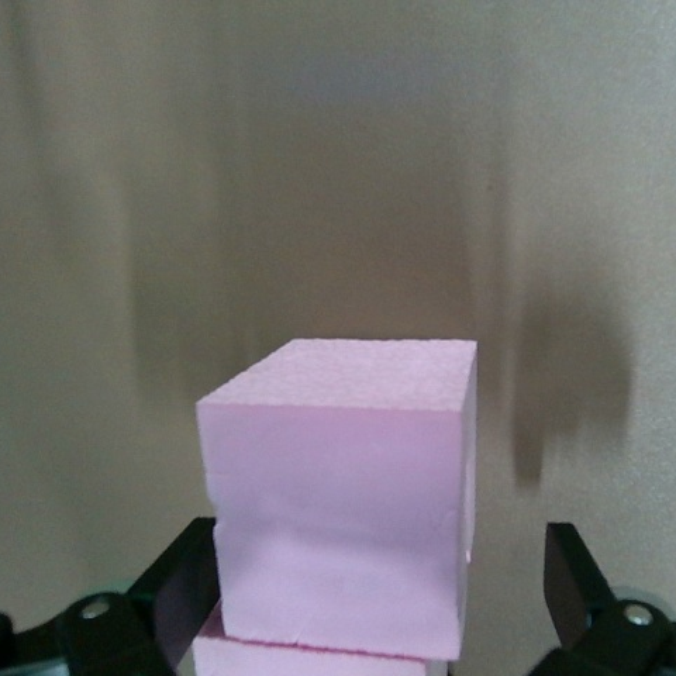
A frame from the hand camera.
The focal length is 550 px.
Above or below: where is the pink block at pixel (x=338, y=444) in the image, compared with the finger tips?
above
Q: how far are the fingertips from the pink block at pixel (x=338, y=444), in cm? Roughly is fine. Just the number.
7
